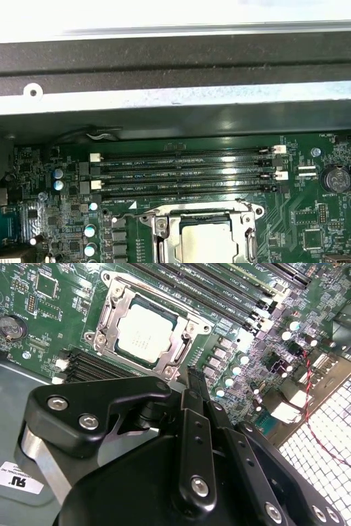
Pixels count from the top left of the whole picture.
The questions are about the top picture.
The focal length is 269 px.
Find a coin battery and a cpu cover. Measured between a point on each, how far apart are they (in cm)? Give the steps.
Coin battery: pixel (336, 178), depth ≈ 21.7 cm
Cpu cover: pixel (170, 251), depth ≈ 21.1 cm
Difference across the image ≈ 14.8 cm
Depth difference = 21.7 - 21.1 = 0.6 cm
Distance = √(difference across the image² + depth difference²) = √(14.8² + 0.6²) = 14.8 cm
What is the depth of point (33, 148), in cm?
21.5
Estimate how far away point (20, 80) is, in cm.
7.0
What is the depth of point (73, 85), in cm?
7.0
